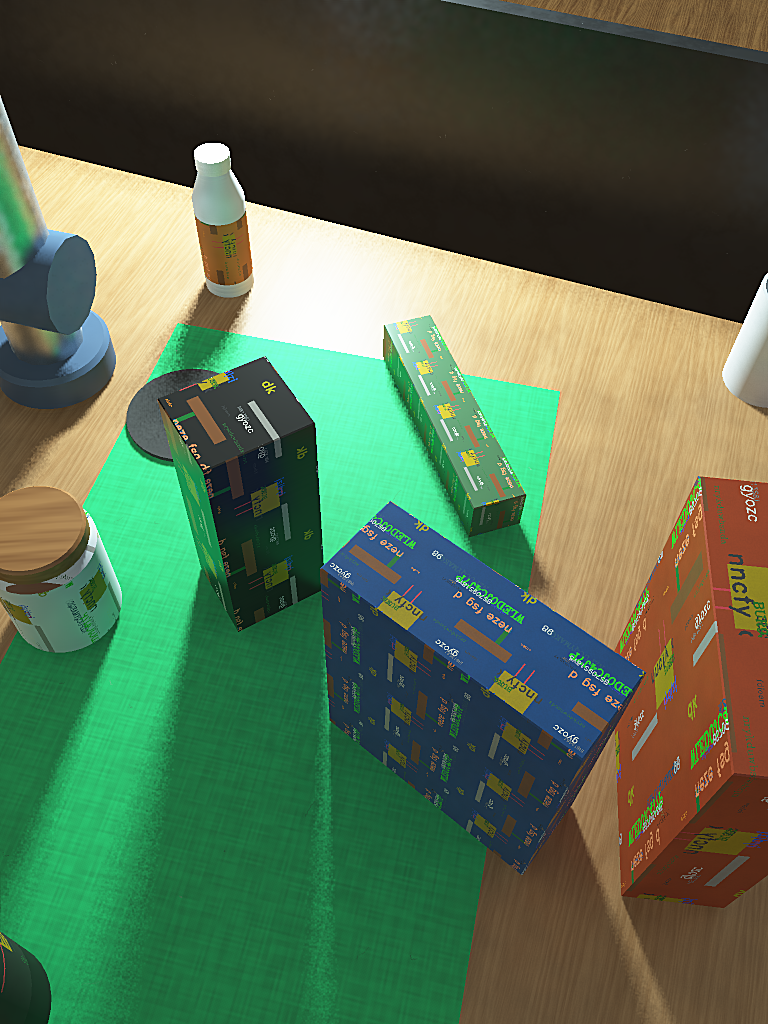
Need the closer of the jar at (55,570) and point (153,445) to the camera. the jar at (55,570)
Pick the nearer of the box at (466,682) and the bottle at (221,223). the box
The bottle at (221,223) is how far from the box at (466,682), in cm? 53.2 cm
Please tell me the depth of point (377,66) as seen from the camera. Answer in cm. 91.1 cm
